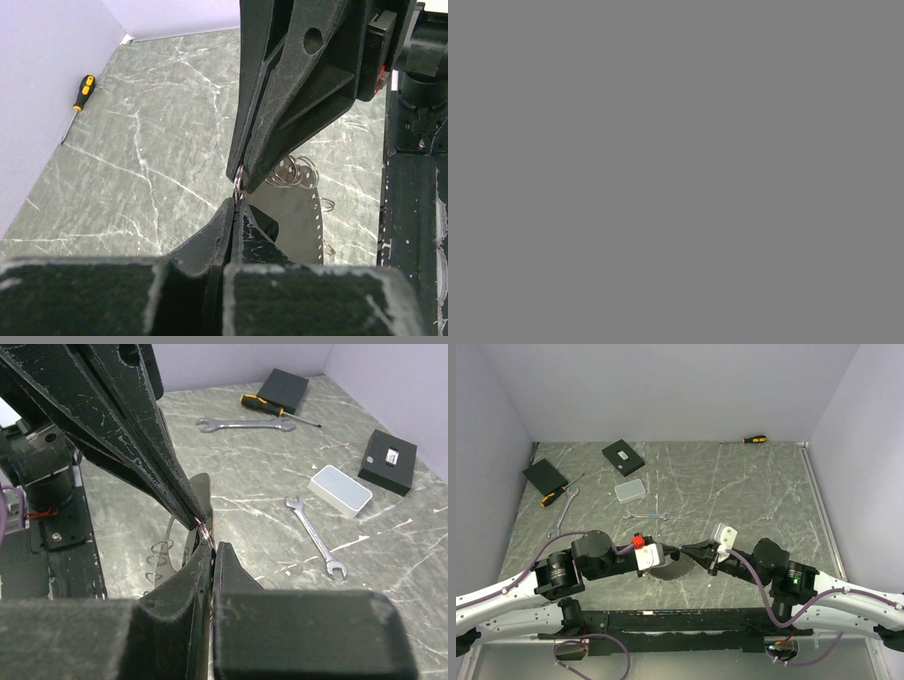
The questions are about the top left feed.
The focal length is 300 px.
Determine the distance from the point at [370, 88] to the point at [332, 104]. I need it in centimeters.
2.1cm
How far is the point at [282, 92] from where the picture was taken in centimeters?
12.7cm
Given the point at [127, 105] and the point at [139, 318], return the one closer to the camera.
The point at [139, 318]
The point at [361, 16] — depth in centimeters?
11.6cm
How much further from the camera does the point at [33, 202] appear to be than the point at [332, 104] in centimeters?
50.9cm
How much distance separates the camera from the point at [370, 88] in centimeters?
15.4cm
